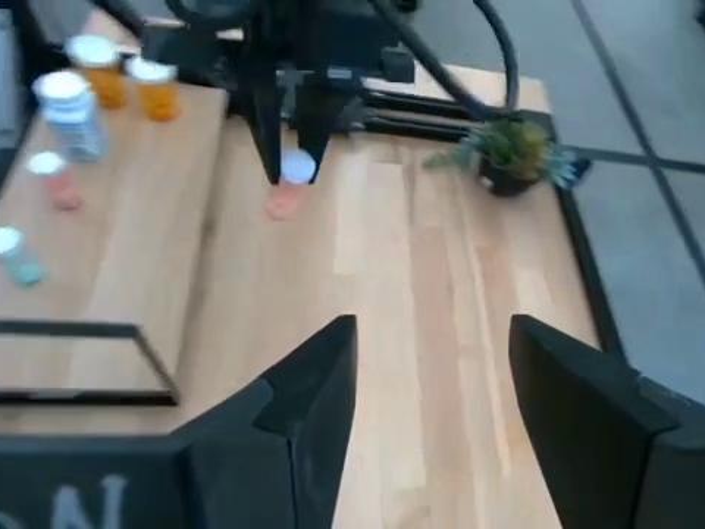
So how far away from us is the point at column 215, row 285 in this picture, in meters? About 0.545 m from the camera.
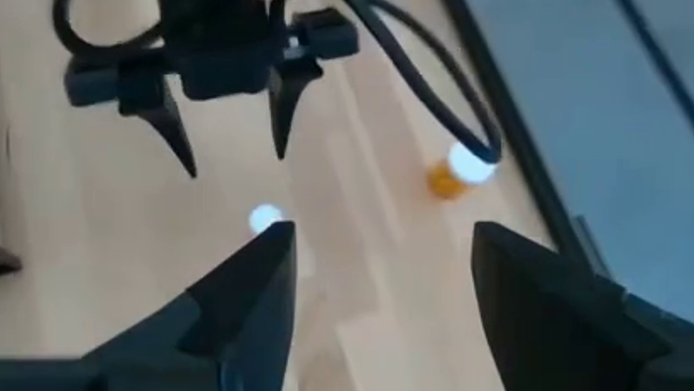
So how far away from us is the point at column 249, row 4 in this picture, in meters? About 0.286 m from the camera.
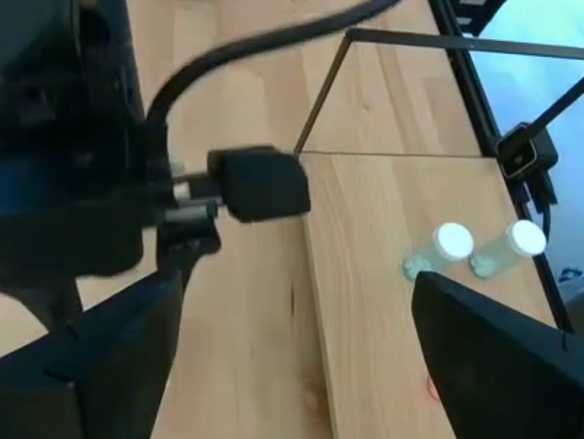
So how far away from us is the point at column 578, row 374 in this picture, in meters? About 0.064 m from the camera.
